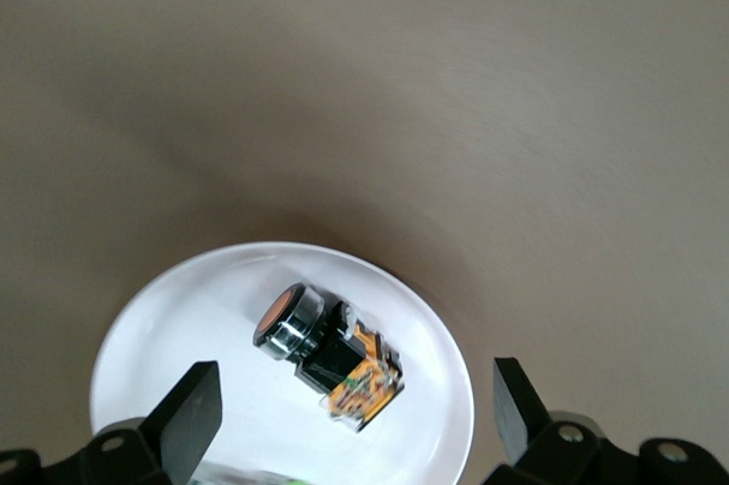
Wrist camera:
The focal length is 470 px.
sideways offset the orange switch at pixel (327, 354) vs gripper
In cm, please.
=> 1.5 centimeters to the left.
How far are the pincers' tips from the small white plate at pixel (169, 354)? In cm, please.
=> 12.1 centimeters.
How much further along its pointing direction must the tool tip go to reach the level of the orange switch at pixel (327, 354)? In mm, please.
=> 39 millimeters.
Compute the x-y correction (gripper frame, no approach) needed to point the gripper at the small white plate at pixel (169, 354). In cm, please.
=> 9.7 centimeters to the left, 2.6 centimeters down.
